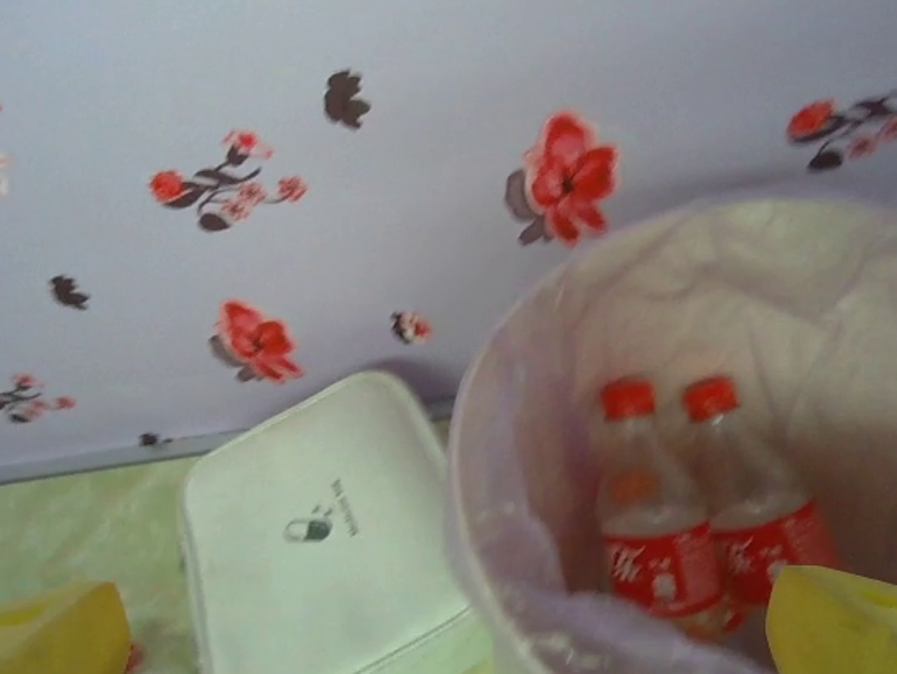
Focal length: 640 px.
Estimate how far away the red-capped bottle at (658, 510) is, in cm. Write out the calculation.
Actual size ≈ 5.9 cm
Opposite edges: (600, 523), (701, 501)
Size in the image = √((701 − 600)² + (523 − 501)²) = 103 px
Distance from the camera = focal length × actual size / size in the image = 640 × 5.9 / 103 = 36.7 cm
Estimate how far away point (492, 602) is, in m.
0.228
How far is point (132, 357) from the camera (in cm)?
65.3
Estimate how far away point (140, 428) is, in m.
0.745
